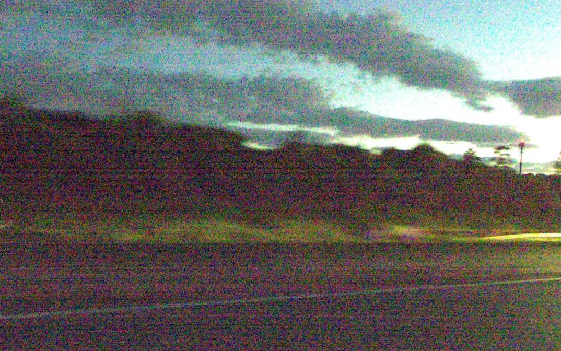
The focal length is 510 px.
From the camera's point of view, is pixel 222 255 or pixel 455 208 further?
pixel 455 208

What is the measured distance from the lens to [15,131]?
99.0ft

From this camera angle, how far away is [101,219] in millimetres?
30651

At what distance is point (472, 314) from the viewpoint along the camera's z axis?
8934 mm

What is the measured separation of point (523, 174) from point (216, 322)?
6383cm

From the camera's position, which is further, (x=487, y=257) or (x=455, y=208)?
(x=455, y=208)

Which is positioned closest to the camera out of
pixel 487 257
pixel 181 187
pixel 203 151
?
pixel 487 257

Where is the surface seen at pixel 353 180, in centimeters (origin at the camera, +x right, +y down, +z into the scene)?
(641, 54, 4746)

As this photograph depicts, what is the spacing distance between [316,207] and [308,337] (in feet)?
123

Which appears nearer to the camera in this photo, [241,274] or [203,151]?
[241,274]

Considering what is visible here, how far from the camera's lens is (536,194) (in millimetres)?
65503

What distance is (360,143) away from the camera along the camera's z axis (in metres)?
57.3

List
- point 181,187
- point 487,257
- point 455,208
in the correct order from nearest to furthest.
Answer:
1. point 487,257
2. point 181,187
3. point 455,208

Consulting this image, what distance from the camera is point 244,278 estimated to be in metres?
11.4

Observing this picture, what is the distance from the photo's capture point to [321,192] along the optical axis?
45194 millimetres

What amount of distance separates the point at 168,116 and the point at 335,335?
34.8m

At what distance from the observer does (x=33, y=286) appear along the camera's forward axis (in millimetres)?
8735

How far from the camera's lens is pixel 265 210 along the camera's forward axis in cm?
4010

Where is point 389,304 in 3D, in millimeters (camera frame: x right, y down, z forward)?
(1991, 2277, 9545)

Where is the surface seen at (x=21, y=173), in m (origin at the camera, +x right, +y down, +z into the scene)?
(-15.94, -0.18, 30.27)

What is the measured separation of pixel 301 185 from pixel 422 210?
15465 millimetres

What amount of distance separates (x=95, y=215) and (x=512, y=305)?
85.4 feet

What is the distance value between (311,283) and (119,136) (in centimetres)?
2684
